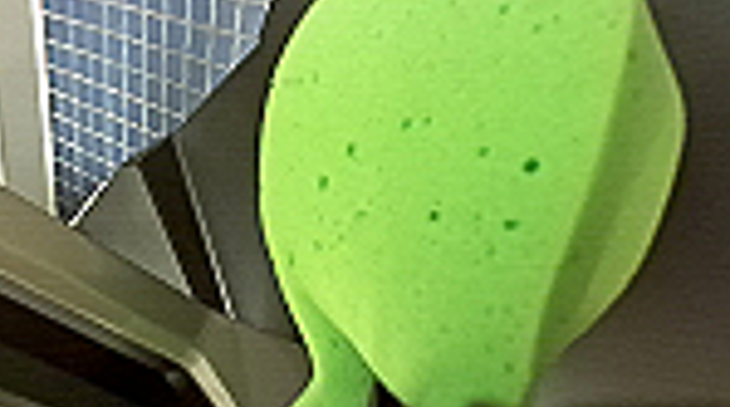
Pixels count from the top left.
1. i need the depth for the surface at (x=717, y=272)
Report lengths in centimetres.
19.0 centimetres
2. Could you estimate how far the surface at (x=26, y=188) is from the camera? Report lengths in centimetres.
94.4 centimetres
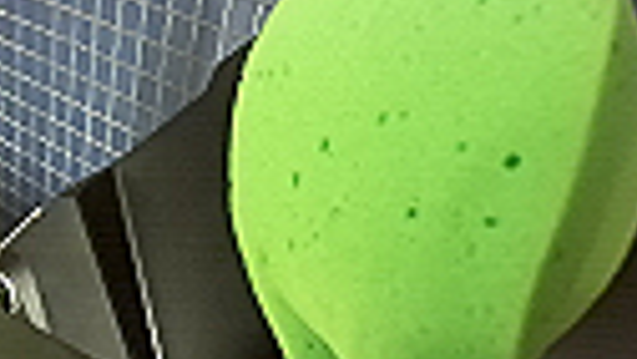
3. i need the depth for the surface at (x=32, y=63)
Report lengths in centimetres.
85.0 centimetres
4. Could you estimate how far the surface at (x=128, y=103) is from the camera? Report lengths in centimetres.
74.5 centimetres
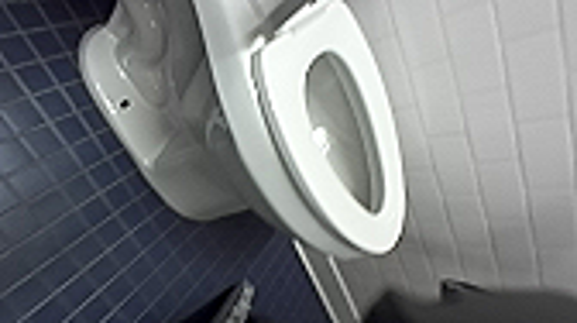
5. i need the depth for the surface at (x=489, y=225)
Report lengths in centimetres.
70.3 centimetres
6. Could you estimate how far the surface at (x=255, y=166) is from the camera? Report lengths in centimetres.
38.9 centimetres
